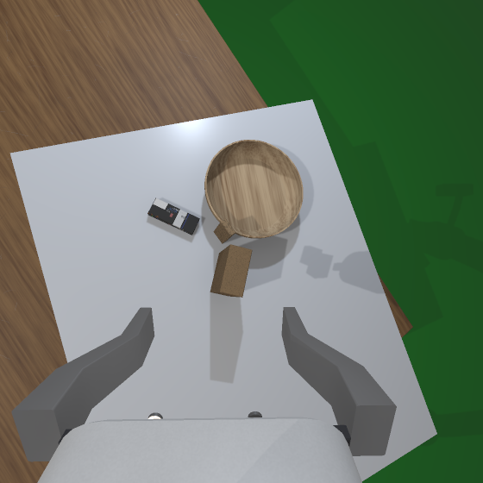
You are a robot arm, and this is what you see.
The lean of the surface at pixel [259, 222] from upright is 90°.
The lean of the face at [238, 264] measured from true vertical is 90°.
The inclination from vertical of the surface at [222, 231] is 1°.
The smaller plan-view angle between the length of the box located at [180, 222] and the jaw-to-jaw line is 23°.
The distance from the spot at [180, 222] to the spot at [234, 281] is 12.2 cm.
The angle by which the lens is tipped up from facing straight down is 17°.
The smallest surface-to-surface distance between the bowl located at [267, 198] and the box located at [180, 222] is 1.9 cm.
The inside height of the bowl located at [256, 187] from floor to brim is 2.7 cm.
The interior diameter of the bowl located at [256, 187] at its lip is 13.5 cm.
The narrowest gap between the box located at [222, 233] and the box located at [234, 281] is 1.4 cm.
